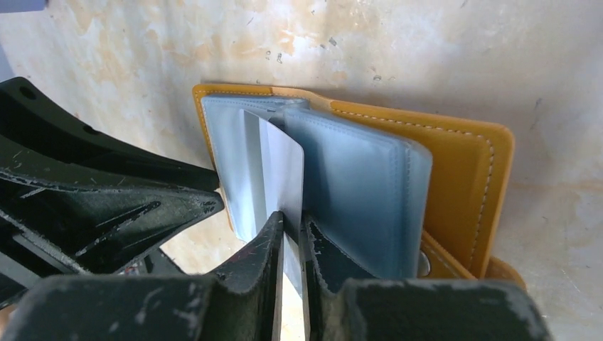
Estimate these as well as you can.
Estimate the distance that separates the surface at column 65, row 28 and the surface at column 373, row 170. Report lengths in cm. Roughly is fine. Don't use digits.
Thirty-two centimetres

How far back from the lens is the surface at column 117, row 62, in cm? Roughly is fine. Don't use digits.
Twenty-three centimetres

If you measured straight from the surface at column 532, row 206 to the surface at column 355, row 184 with a ruler, what would you get, in cm? Roughly is fine. Don't use digits.
Six centimetres

Let me know the depth of the surface at column 65, row 28. Report lengths in cm. Roughly is fine. Don't use digits.
Twenty-seven centimetres

How much larger is the depth of the surface at column 145, row 144 than that of the surface at column 331, row 180, in cm? Roughly is fine. Don't use digits.
Fifteen centimetres

How far away does the surface at column 373, row 170 sit from the point where this was shot, in cm? Roughly is fine. Don't use digits.
Ten centimetres

Camera-to-surface at column 532, row 206 range, in cm? Roughly is fine. Don't use digits.
Ten centimetres

the depth at the surface at column 355, row 184, in cm? Roughly is fine. Don't use digits.
Eleven centimetres

